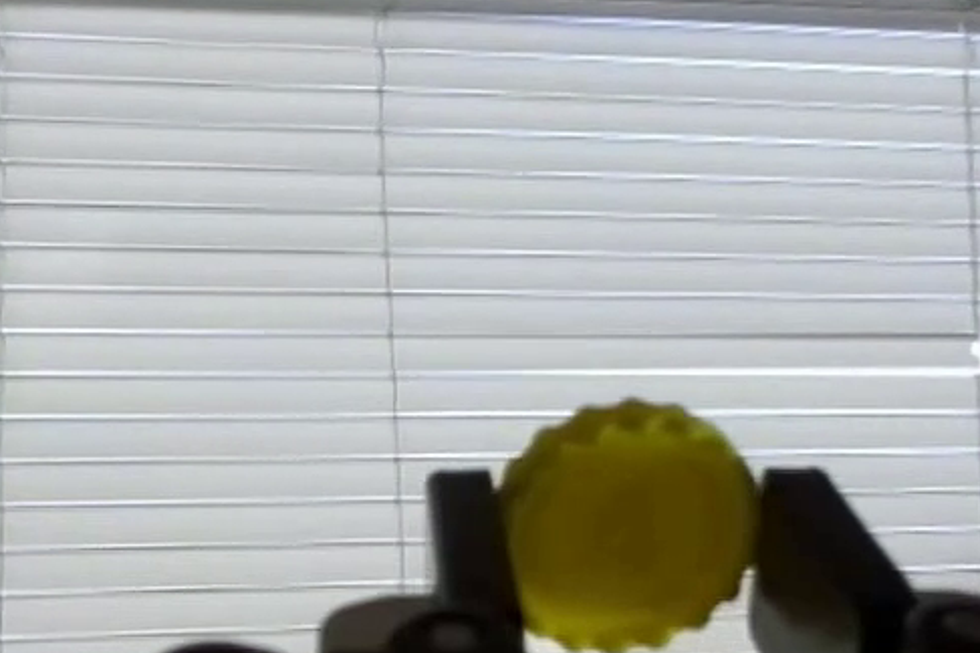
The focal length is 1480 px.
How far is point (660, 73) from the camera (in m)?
0.79
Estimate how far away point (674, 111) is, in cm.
78.6
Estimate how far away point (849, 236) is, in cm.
79.7
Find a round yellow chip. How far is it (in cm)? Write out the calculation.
Position in the image: (626, 492)
Opposite edges: (609, 405), (656, 643)
Span in the image = √((656 − 609)² + (643 − 405)²) = 243 px
Actual span ≈ 2.7 cm
Depth = focal length × actual span / span in the image = 1480 × 2.7 / 243 = 16.4 cm
